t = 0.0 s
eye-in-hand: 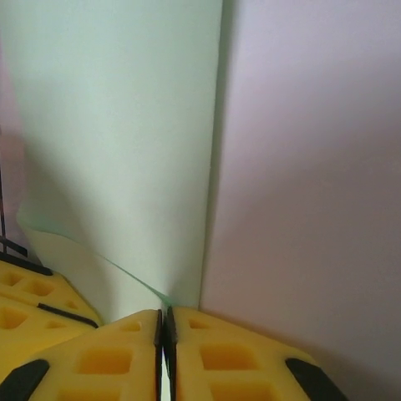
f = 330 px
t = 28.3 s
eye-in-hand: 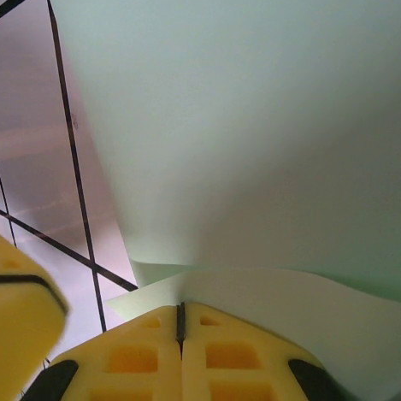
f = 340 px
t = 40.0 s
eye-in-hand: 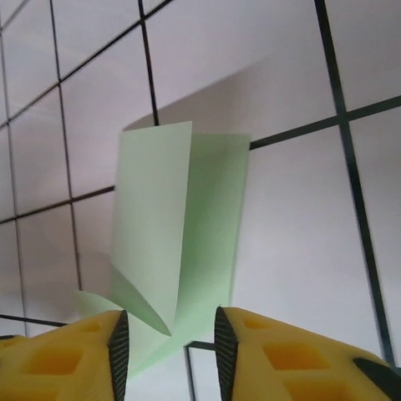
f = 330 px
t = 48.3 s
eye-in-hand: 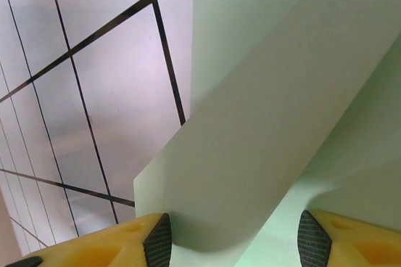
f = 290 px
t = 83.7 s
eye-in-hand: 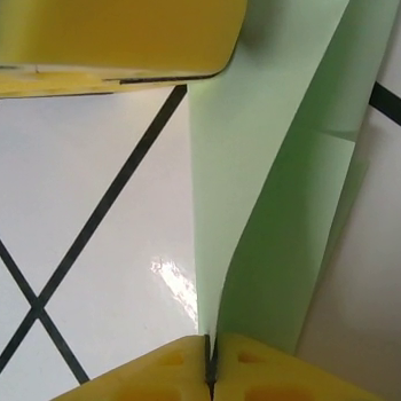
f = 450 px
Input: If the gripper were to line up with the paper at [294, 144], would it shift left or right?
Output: right
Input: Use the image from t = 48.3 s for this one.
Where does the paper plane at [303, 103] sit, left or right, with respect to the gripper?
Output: right
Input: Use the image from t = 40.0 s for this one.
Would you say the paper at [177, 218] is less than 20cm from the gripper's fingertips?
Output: Yes
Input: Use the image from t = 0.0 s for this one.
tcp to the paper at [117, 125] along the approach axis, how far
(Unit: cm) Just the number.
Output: 3.3
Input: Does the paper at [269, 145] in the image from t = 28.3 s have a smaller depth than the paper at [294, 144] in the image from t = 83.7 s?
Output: Yes
